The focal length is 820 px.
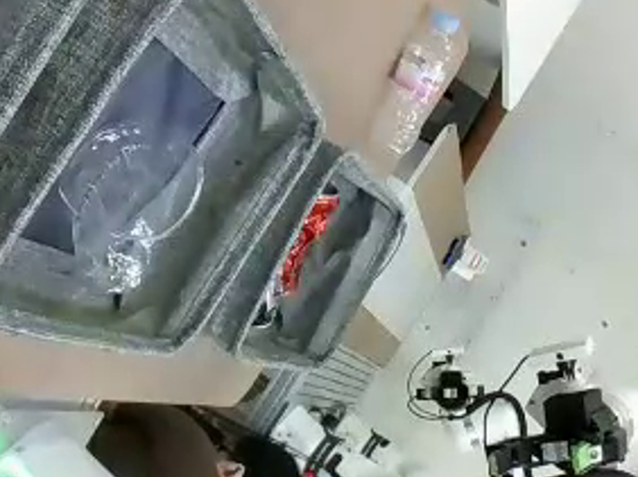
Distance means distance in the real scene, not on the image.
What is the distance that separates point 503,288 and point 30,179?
338.4 centimetres

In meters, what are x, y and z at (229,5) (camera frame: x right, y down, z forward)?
(-0.048, -0.133, 0.451)

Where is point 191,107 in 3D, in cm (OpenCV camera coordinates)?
(-9.2, -9.7, 59.3)

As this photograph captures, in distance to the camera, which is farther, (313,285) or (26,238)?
(313,285)

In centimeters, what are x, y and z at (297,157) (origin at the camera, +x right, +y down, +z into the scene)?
(-1.6, -6.4, 64.0)

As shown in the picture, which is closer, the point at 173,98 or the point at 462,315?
the point at 173,98

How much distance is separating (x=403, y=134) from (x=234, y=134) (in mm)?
353

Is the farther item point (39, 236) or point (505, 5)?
point (505, 5)

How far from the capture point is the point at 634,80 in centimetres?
301.6

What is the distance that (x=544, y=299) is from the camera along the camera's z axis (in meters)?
3.534

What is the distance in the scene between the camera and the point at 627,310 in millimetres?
3389

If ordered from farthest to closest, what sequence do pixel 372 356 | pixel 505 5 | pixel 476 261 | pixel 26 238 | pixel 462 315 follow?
pixel 462 315 → pixel 476 261 → pixel 372 356 → pixel 505 5 → pixel 26 238

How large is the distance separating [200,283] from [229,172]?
0.298 feet

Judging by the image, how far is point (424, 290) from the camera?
2.817 metres

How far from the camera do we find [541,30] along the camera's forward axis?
1.520 m

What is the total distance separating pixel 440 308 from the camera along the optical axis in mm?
3689

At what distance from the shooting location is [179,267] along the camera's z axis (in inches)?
25.35

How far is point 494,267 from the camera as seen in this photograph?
143.71 inches

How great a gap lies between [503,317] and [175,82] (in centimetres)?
319.9

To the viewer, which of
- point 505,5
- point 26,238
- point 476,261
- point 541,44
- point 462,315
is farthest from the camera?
point 462,315

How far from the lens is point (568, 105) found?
3.566 meters

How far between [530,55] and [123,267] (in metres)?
1.181

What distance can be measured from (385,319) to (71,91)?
7.301 feet
